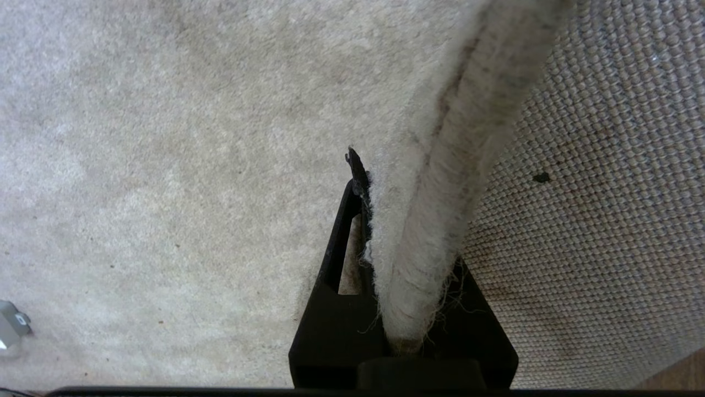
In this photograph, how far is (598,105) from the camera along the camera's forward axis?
113 millimetres

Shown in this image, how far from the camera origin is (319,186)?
143 millimetres

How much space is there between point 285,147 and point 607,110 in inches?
4.44

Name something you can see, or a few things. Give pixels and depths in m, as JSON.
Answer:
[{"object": "woven underside", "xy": [606, 192], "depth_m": 0.118}]

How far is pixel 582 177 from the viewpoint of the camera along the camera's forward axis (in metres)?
0.118

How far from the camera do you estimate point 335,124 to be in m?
0.131

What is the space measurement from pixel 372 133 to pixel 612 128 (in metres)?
0.078

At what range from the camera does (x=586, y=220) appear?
0.402 feet

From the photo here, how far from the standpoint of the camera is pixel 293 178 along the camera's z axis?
14.6cm

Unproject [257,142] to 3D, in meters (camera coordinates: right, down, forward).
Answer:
(-0.039, -0.024, 0.145)

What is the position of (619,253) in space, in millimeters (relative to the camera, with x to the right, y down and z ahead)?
(94, 18, 125)

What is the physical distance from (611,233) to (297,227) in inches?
4.68

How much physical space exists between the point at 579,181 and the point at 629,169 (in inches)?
0.65

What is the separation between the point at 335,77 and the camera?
0.124 meters

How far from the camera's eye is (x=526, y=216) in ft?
0.421
